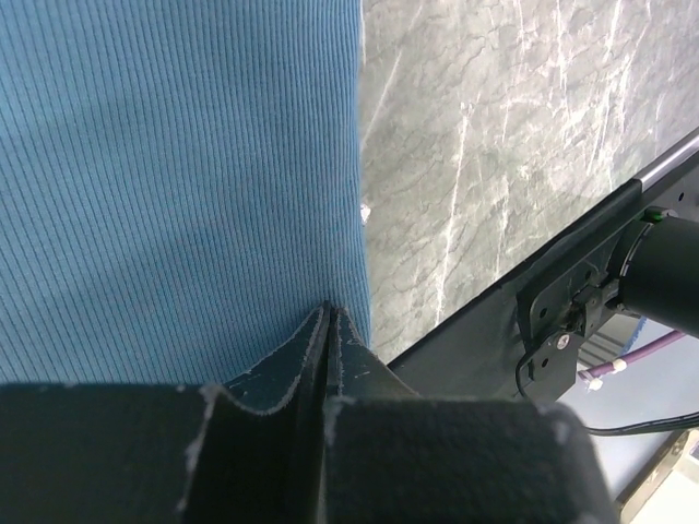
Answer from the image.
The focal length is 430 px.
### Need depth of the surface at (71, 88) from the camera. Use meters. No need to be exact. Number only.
0.10

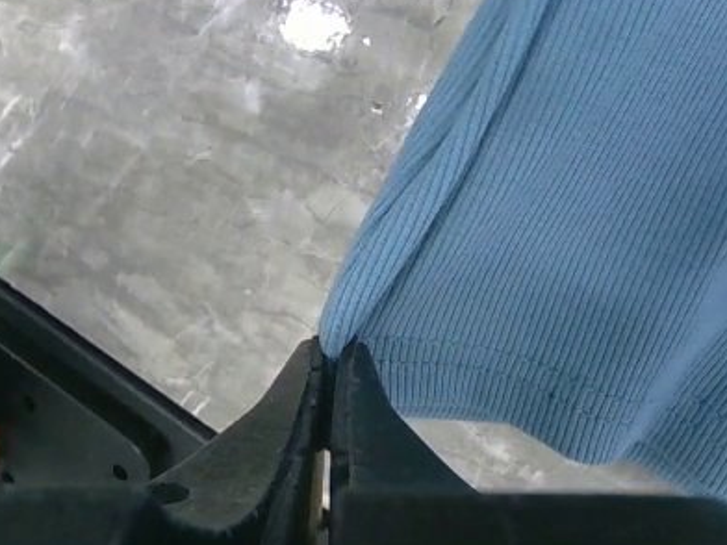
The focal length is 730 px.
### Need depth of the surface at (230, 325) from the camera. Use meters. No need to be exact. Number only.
0.21

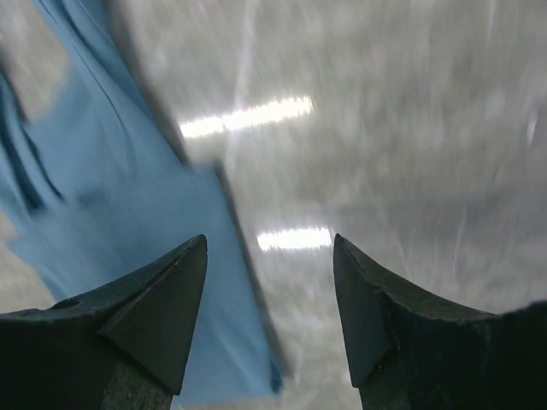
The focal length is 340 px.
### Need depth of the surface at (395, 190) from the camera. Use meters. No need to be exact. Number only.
0.19

